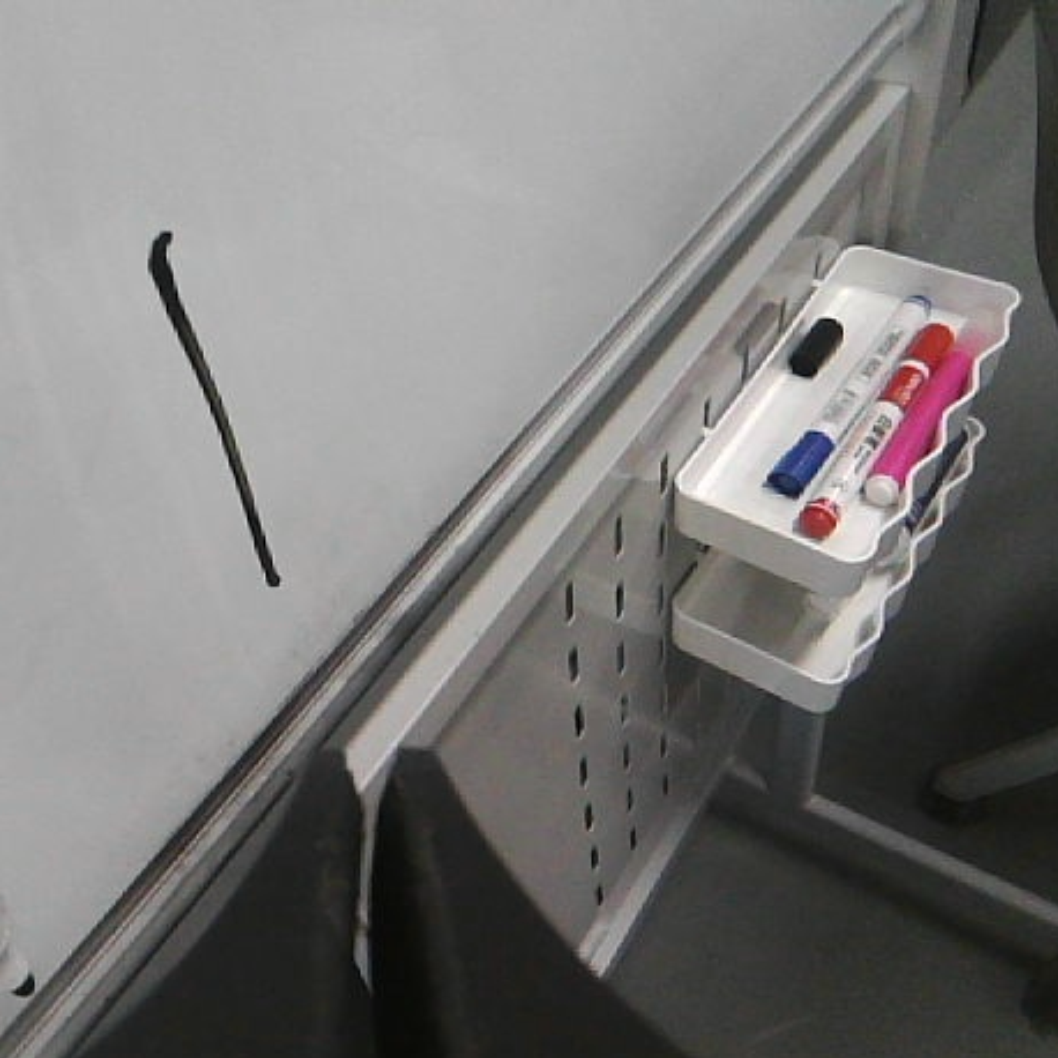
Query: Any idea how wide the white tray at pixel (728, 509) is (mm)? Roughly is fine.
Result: 90
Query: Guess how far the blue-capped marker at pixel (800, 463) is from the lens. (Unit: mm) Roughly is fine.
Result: 510
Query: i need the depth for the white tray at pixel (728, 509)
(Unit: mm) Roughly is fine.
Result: 490
